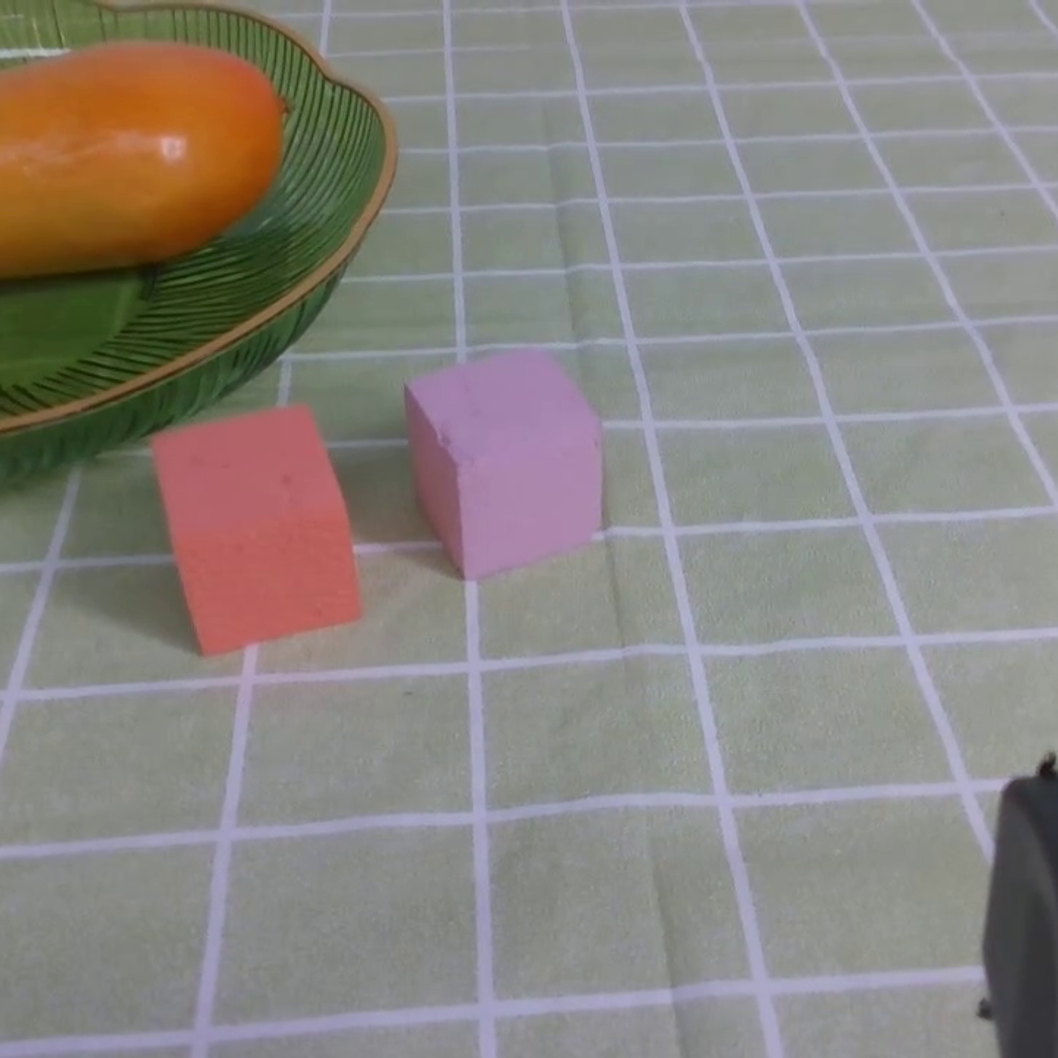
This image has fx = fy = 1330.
What's the depth of the lilac foam cube at column 506, row 457 in this frame? [m] Just the number.
0.29
How wide is the salmon foam cube at column 256, row 523, so I know how far to open the claw? [m] Just the number.
0.04
How far does the salmon foam cube at column 256, row 523 sit from the lilac foam cube at column 506, row 457? [m] Just the number.
0.05
Give me the range from the camera to the salmon foam cube at column 256, row 523. [m] Just the number.
0.27
